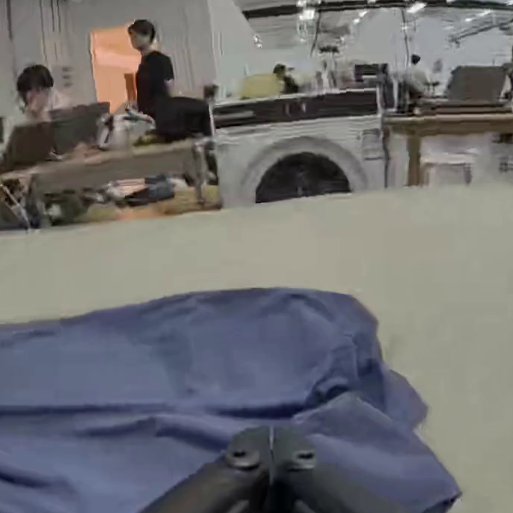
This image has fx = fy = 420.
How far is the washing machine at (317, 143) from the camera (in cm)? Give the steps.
Real size ≈ 58.1 cm
Endpoints: (216, 155), (383, 136)
Size in the image = √((383 − 216)² + (155 − 136)²) = 168 px
Depth = focal length × real size / size in the image = 420 × 58.1 / 168 = 145.2 cm
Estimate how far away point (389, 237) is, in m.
0.750
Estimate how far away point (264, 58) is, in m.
7.564
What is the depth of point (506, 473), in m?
0.241
